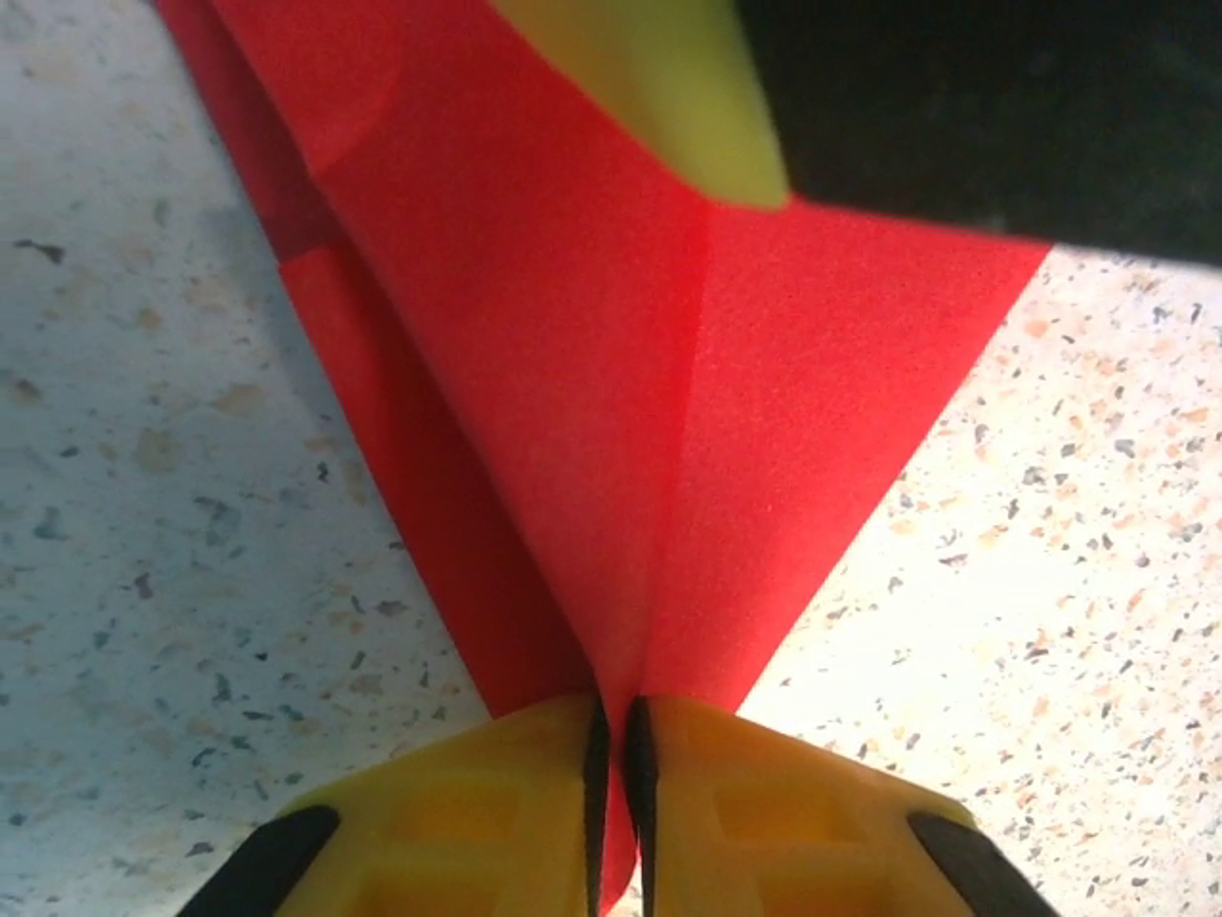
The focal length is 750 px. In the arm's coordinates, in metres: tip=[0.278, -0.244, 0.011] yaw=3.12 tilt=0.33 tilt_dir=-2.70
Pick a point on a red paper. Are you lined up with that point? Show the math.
Red paper: at (634, 400)
Going straight down, the gripper lands at: (621, 730)
Error right in the picture ≈ 0.001 m
Error up in the picture ≈ 0.044 m
Picture right, in the arm's axes = (cos(yaw), sin(yaw)) = (cos(3.12), sin(3.12)) = (-1.000, 0.022)
Picture up, in the arm's axes = (-sin(yaw), cos(yaw)) = (-0.022, -1.000)
Move = error right · picture right + error up · picture up = 0.001 · (-1.000, 0.022) + 0.044 · (-0.022, -1.000) = (-0.002, -0.044) m
New position = tip + move = (0.278, -0.244) + (-0.002, -0.044) = (0.276, -0.288) m
Distance to move = √((-0.002)² + (-0.044)²) = 0.044 m
Lined up (within 0.02 m)? 0.044 ≥ 0.02, so no
